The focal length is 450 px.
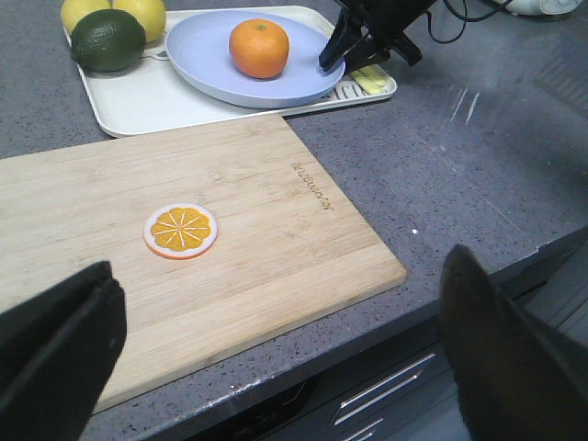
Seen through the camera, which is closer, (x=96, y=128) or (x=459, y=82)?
(x=96, y=128)

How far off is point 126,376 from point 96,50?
361 mm

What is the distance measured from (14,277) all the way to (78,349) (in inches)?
11.19

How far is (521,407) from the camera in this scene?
0.075 meters

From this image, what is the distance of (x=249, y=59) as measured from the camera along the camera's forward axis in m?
0.535

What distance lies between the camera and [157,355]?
29.4 centimetres

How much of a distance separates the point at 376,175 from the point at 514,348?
0.400 metres

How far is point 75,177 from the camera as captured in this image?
0.389m

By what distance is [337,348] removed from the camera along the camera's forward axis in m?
0.333

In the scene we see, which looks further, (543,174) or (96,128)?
(543,174)

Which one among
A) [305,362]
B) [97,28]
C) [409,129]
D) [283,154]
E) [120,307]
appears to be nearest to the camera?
[120,307]

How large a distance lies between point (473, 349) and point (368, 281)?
0.906ft

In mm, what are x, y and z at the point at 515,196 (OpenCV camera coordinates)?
(232, -4, 477)

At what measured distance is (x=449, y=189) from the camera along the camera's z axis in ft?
1.542

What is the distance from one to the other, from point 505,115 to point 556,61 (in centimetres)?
25.0

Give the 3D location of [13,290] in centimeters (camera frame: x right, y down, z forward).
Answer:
(-19.1, 6.1, 30.8)

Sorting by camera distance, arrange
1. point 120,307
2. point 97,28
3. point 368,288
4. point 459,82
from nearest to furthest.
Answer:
point 120,307 < point 368,288 < point 97,28 < point 459,82

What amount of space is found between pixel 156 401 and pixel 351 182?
269 mm

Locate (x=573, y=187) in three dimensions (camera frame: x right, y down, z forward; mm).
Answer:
(309, -14, 503)

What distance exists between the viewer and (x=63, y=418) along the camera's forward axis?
3.05 inches

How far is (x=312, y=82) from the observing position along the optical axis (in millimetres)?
583

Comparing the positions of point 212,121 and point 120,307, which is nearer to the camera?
point 120,307

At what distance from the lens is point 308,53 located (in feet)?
2.050
